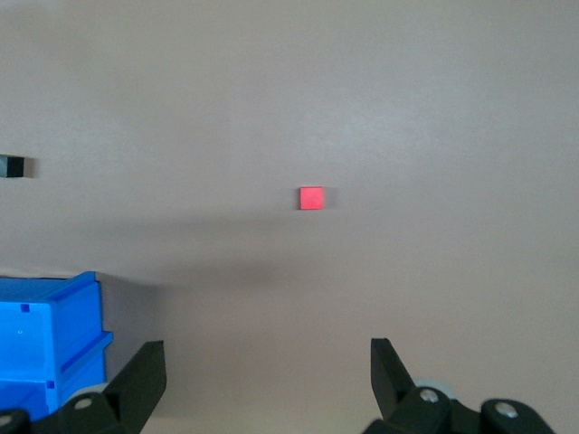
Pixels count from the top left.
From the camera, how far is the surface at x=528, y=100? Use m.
0.544 meters.
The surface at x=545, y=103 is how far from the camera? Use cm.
54.3 centimeters.
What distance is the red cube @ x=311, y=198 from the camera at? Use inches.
22.1 inches.
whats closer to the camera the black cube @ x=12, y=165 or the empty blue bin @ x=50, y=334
The empty blue bin.
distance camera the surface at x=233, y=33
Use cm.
55.5 centimeters.
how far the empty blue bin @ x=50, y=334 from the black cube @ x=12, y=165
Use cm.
29.7 centimeters.
